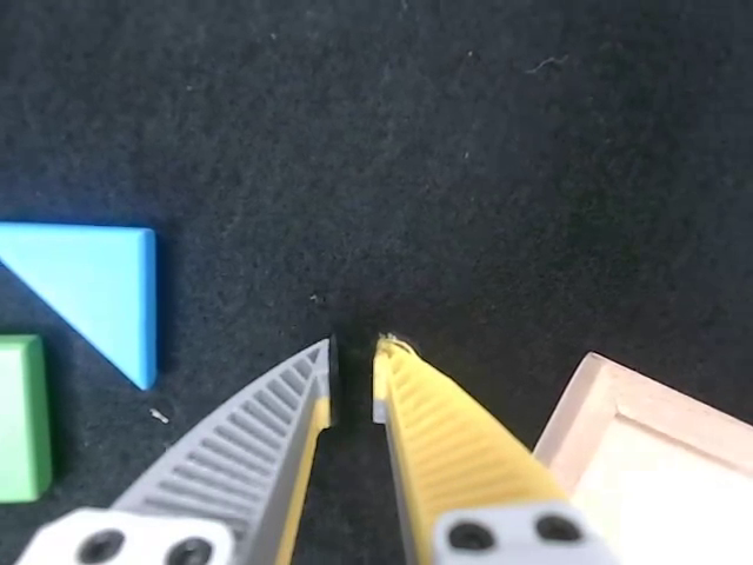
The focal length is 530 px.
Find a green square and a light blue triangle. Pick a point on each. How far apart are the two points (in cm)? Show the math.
Green square: pixel (21, 418), depth ~ 11.2 cm
Light blue triangle: pixel (94, 283), depth ~ 11.0 cm
Offset across the image ~ 3.3 cm
Depth offset = 11.2 - 11.0 = 0.2 cm
Distance = sqrt(offset across the image**2 + depth offset**2) = sqrt(3.3**2 + 0.2**2) = 3.3 cm
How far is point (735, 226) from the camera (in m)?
0.129
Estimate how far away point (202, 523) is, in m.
0.072
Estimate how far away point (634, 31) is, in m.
0.121
